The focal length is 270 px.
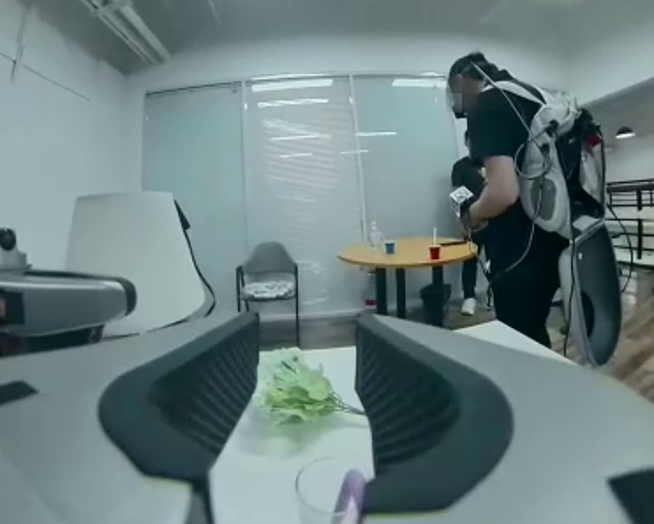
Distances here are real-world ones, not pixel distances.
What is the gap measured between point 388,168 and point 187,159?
2006mm

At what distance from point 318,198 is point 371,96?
46.72 inches

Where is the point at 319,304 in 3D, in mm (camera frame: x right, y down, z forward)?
(-66, 410, 2620)

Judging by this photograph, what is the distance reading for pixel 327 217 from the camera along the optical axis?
2482 mm

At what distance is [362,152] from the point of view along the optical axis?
2397 millimetres

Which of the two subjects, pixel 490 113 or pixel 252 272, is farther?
pixel 252 272

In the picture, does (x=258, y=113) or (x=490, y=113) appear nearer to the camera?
(x=490, y=113)

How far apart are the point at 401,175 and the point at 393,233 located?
0.578 metres

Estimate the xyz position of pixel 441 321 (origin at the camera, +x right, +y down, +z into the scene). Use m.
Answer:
(0.816, 0.452, 1.897)

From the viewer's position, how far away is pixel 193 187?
2.326 meters

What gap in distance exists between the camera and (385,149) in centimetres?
241.2

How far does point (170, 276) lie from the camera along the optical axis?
0.316 metres

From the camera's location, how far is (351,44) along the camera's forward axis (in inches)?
85.18

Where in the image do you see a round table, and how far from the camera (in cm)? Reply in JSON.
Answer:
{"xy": [408, 254], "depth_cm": 168.1}

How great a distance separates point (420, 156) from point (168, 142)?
2589 mm

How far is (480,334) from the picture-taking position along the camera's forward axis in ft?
2.132

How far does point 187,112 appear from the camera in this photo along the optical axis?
7.109ft

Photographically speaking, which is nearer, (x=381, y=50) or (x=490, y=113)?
(x=490, y=113)

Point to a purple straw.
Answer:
(348, 501)
